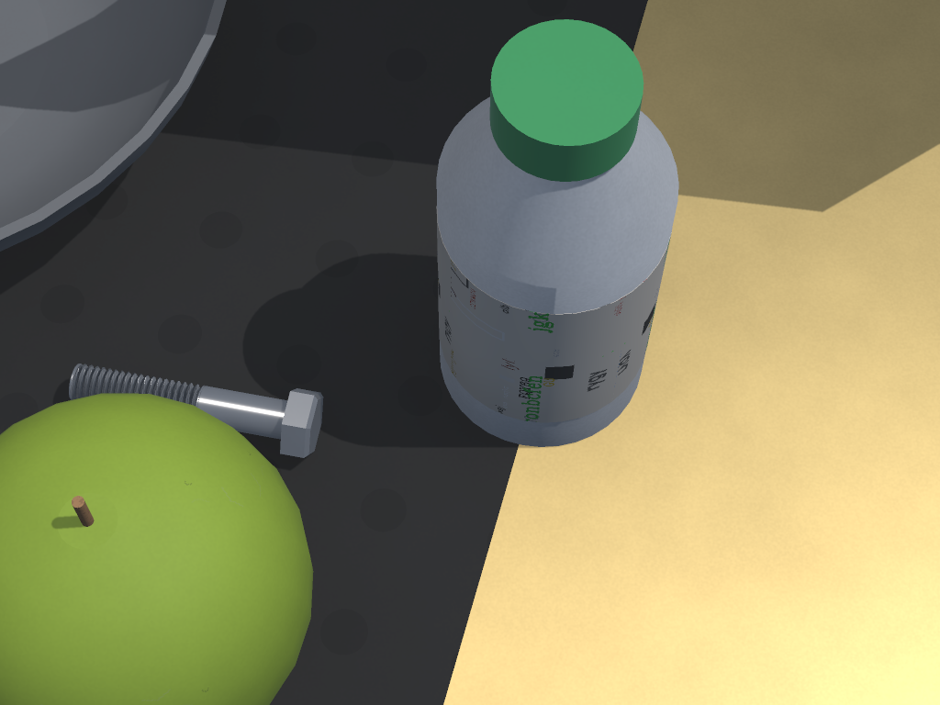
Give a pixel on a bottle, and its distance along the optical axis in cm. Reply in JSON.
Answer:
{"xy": [552, 238], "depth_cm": 36.5}

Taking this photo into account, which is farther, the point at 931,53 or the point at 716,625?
the point at 931,53

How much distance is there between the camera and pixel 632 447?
44.7cm

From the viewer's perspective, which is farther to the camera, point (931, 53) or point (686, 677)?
point (931, 53)

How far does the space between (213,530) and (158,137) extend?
16.1 cm

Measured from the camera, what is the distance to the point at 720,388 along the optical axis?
0.455m

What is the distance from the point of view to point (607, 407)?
43.7 cm

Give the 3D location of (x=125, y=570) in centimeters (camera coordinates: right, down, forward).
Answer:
(-6.8, 4.3, 35.2)

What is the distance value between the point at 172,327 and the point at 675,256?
0.133 m

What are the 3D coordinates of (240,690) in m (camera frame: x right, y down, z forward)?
(-0.047, 0.069, 0.367)

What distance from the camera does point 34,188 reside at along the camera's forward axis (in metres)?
0.466

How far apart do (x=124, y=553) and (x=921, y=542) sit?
0.197 m

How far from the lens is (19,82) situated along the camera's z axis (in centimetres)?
49.0

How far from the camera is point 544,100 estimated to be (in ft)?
1.143

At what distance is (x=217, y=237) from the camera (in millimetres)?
473

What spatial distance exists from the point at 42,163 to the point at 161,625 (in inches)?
6.64

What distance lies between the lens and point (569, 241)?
14.40 inches

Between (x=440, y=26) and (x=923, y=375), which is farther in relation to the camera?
(x=440, y=26)
